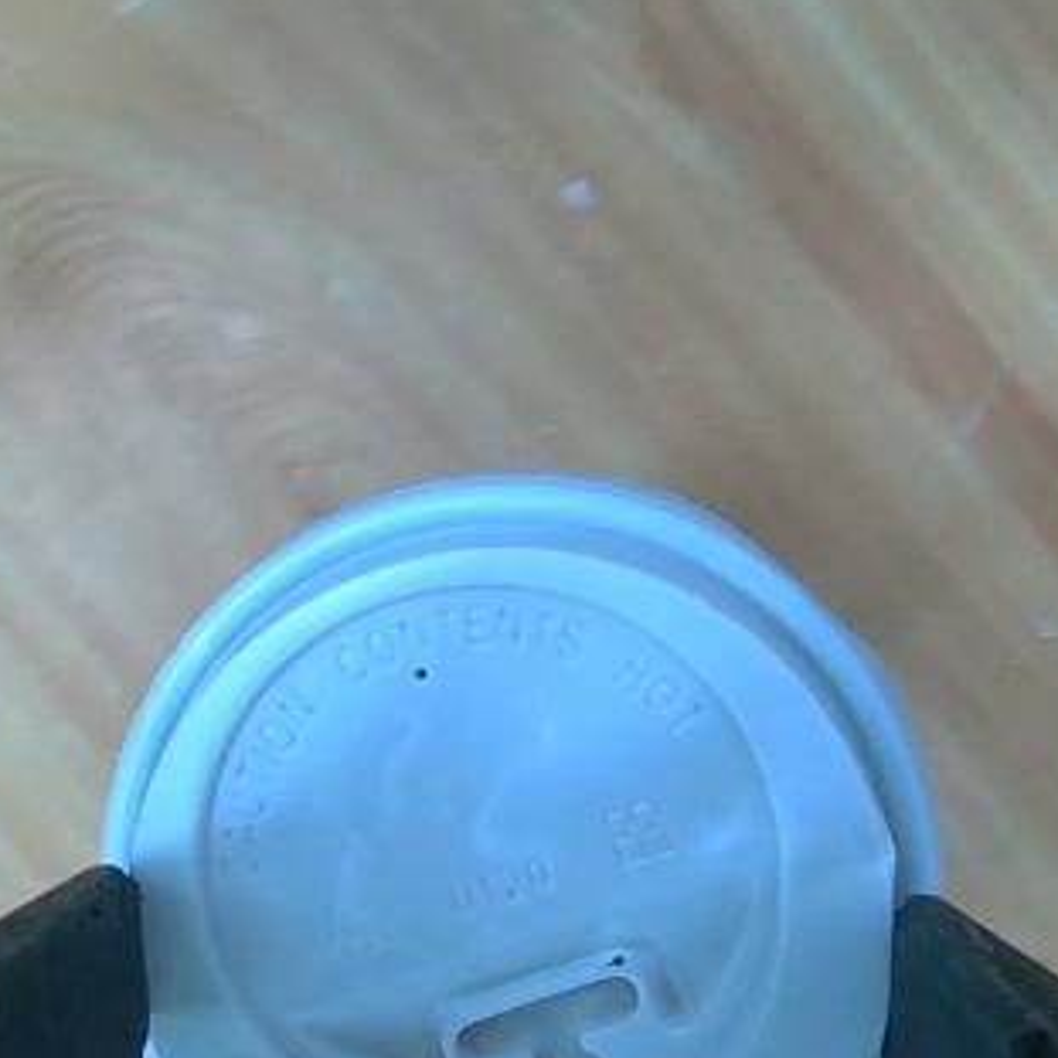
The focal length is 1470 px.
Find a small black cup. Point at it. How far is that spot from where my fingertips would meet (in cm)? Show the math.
Where the fingertips would meet: pixel (512, 911), depth ≈ 14.9 cm
Small black cup: pixel (501, 845), depth ≈ 14.3 cm
Forward = object depth - fingertip depth = 14.3 - 14.9 = -0.6 cm
Right of the fingertips ≈ -0.1 cm
Down from the fingertips ≈ -0.7 cm
Distance = √(forward² + right² + down²) = √((-0.6)² + (-0.1)² + (-0.7)²) = 0.9 cm
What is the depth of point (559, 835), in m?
0.142
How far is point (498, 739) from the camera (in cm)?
14.1
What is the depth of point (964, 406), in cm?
23.6
